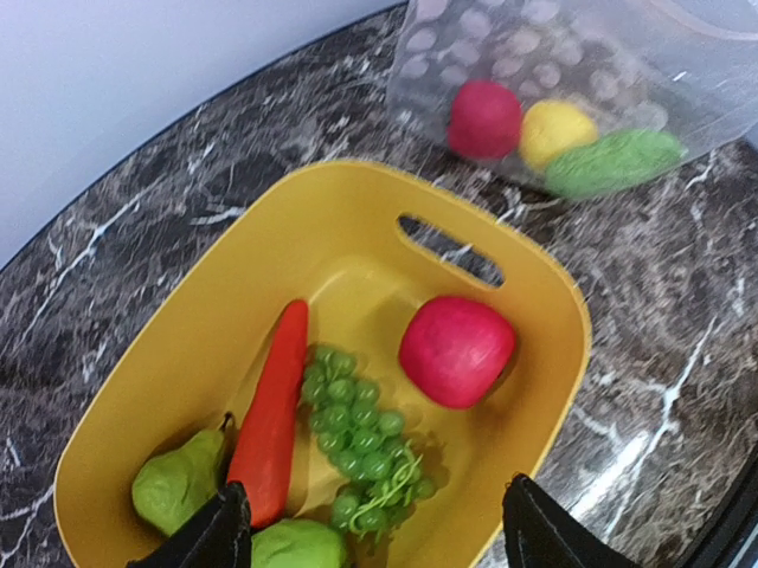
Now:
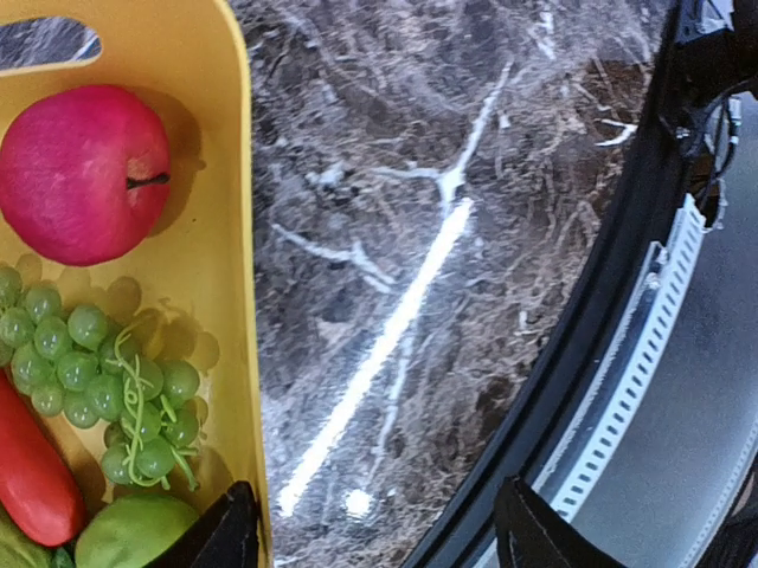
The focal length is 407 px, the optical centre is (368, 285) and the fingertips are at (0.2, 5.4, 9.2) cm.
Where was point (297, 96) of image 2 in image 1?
[594, 325]
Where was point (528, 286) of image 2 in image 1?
[705, 474]
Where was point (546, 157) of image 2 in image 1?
[729, 386]
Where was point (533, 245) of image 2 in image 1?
[713, 446]
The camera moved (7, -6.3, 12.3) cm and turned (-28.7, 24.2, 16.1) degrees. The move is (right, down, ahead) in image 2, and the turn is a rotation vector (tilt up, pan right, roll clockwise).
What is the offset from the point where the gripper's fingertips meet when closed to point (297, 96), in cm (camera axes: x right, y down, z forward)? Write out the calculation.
Match in image 1: (594, 325)
Lens distortion: too large to triangulate
Depth by eye ≈ 19.4 cm
Right of the camera ≈ -3.7 cm
Down from the camera ≈ -9.8 cm
Offset = (right, down, depth) − fingertips = (-3.7, -9.8, 19.4) − (0.2, 5.4, 9.2) = (-3.9, -15.2, 10.2) cm
If I closed now, would that point be between the fingertips? no
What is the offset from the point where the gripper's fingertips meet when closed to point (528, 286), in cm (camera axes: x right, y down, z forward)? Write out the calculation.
Match in image 1: (705, 474)
Lens distortion: too large to triangulate
Depth by eye ≈ 23.7 cm
Right of the camera ≈ 9.8 cm
Down from the camera ≈ 0.1 cm
Offset = (right, down, depth) − fingertips = (9.8, 0.1, 23.7) − (0.2, 5.4, 9.2) = (9.6, -5.3, 14.5) cm
If I closed now, would that point be between the fingertips? no
